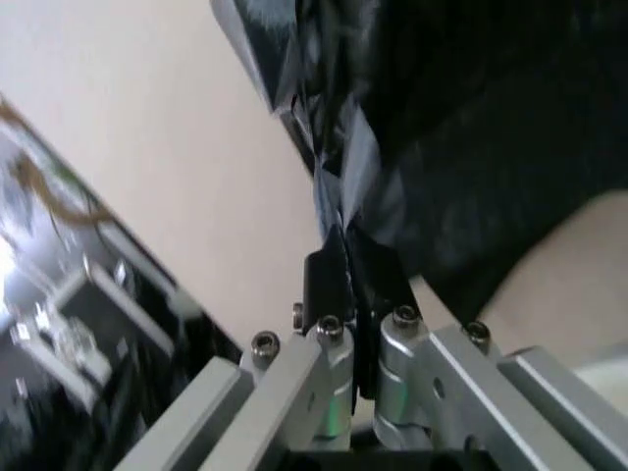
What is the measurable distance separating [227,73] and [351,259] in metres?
0.367

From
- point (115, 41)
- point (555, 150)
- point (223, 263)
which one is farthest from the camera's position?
point (223, 263)

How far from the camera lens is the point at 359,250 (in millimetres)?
121

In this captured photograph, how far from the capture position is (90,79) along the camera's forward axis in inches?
20.37

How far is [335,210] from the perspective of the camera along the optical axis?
13.9 centimetres

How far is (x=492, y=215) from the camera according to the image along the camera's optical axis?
0.333m

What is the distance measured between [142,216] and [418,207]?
0.548 meters

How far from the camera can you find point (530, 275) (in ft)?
1.290

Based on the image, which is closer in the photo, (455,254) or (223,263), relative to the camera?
(455,254)

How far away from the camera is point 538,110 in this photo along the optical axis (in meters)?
0.273

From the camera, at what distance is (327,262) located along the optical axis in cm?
11.9

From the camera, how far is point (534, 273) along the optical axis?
39.1 cm

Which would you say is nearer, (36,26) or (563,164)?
(563,164)

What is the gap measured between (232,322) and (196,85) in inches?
15.86

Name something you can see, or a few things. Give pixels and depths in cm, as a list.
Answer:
- bag (342, 201): 13.6 cm

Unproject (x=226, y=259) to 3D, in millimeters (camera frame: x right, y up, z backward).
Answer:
(-161, -29, -613)

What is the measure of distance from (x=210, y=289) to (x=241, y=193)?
241 millimetres

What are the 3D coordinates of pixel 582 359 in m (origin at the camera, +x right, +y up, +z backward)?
(0.359, -0.119, -0.421)
